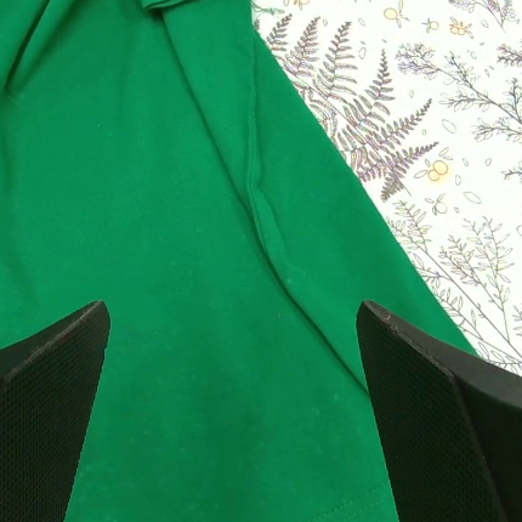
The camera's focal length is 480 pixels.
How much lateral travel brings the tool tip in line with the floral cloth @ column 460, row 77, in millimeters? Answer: right by 136
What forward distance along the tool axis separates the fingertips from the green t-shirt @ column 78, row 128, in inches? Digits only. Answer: 6.4
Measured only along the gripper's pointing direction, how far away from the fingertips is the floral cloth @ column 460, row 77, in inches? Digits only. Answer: 7.2
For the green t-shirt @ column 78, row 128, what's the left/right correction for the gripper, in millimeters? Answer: left by 96
